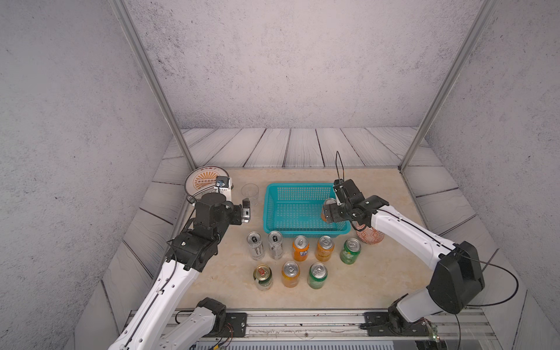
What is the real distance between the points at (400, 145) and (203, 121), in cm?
100.5
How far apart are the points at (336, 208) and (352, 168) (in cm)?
54.7
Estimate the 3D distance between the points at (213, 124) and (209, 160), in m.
0.25
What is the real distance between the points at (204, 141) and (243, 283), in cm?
72.0
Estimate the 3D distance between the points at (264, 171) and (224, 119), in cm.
34.5
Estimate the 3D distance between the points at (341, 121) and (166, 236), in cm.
97.2
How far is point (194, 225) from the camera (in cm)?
50.9
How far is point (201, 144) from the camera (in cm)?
115.2
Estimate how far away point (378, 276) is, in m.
0.85
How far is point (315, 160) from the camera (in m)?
1.23
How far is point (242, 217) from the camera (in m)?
0.65
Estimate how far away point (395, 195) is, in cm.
111.9
